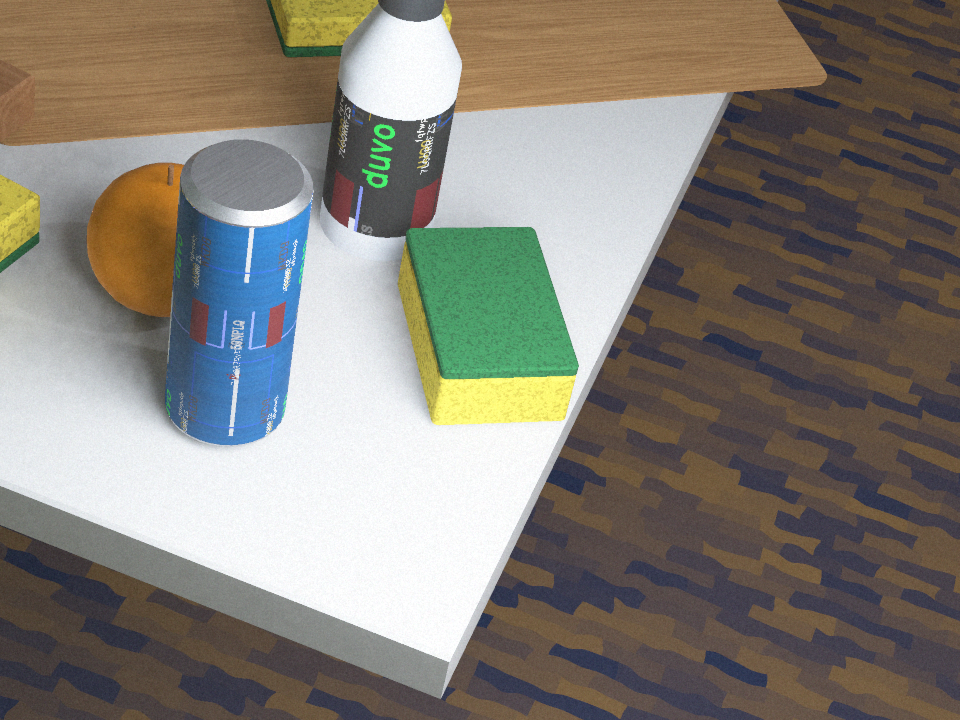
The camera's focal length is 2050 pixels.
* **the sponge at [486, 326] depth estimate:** 92.0 cm.
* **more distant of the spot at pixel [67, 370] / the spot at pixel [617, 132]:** The spot at pixel [617, 132].
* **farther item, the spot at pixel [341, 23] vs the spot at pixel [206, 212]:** The spot at pixel [341, 23].
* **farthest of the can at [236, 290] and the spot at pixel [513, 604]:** The spot at pixel [513, 604].
